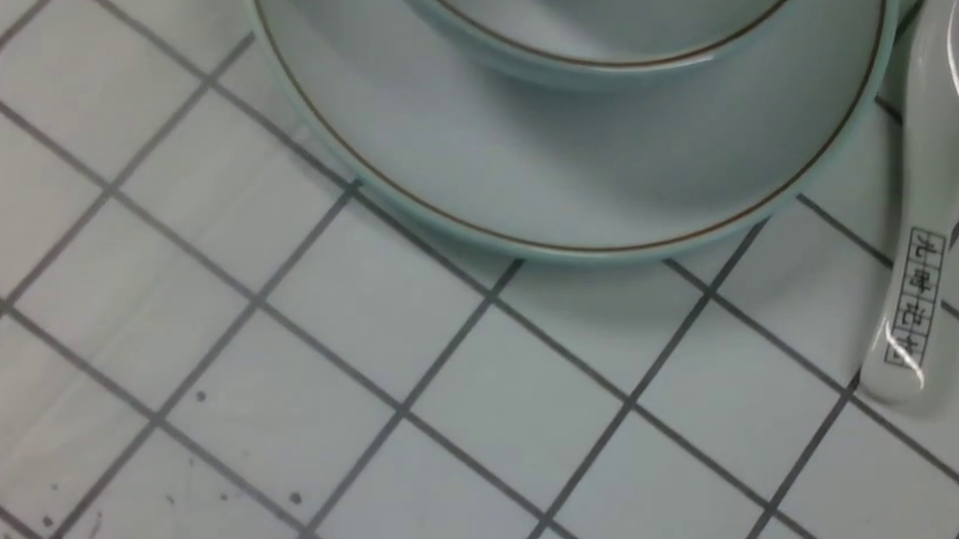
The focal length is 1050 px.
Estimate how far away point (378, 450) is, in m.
0.274
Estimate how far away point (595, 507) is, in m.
0.279
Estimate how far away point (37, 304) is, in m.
0.268
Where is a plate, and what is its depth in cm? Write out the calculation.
Location: (583, 178)
Edge pixels: (296, 104), (869, 104)
Apparent size = 869 - 296 = 573 px
Real size ~ 15.2 cm
Distance = focal length * real size / apparent size = 1050 * 15.2 / 573 = 27.9 cm
